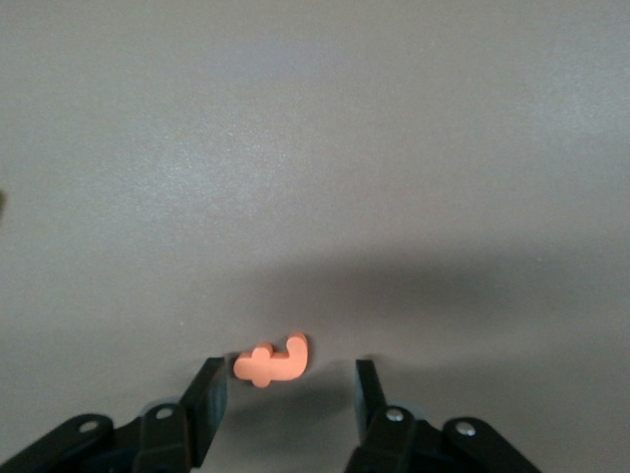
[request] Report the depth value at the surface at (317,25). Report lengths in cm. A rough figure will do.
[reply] 16 centimeters
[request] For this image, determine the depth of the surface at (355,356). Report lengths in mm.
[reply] 165 millimeters
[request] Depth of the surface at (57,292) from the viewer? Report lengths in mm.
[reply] 168 millimeters
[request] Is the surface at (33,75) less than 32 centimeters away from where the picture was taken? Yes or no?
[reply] Yes
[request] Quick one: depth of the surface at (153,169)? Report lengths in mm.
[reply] 166 millimeters
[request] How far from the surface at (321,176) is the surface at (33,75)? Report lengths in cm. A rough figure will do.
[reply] 13 centimeters
